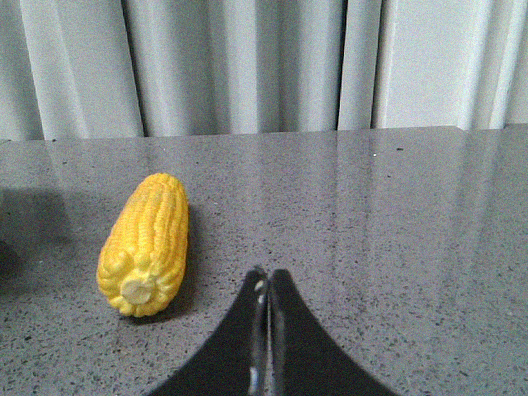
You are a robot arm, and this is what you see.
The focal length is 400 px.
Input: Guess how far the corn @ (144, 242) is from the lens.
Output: ~23.4 centimetres
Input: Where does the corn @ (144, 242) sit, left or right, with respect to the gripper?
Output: Left
